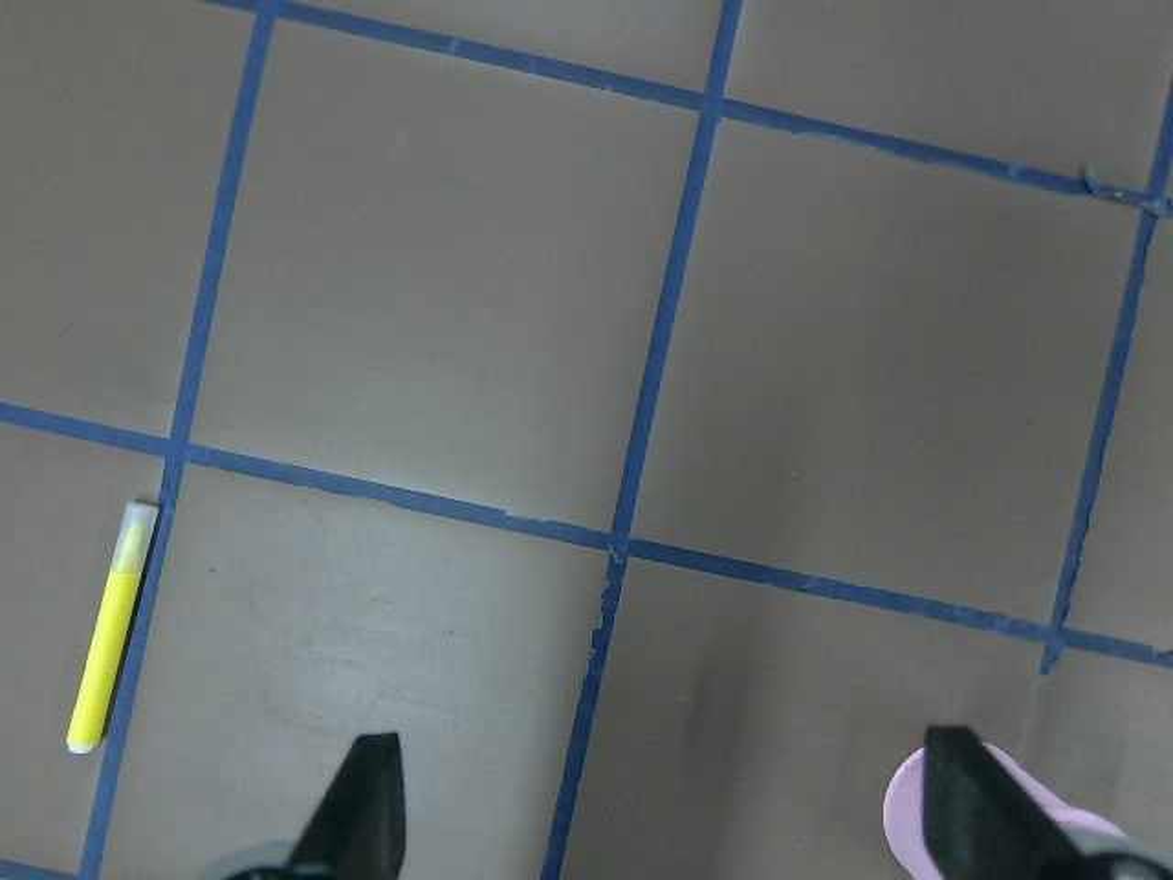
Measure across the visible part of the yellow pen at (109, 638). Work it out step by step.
True size ≈ 13.3 cm
Edges: (80, 752), (144, 504)
Size in the image = sqrt((144 - 80)^2 + (752 - 504)^2) = 256 px
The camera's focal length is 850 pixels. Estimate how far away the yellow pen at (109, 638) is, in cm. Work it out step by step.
Distance from the camera = focal length * true size / size in the image = 850 * 13.3 / 256 = 44.2 cm
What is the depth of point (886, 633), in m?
0.461
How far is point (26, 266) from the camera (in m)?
0.449
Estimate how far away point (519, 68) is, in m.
0.454
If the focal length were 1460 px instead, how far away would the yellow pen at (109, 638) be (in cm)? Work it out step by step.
Distance from the camera = focal length * true size / size in the image = 1460 * 13.3 / 256 = 75.9 cm
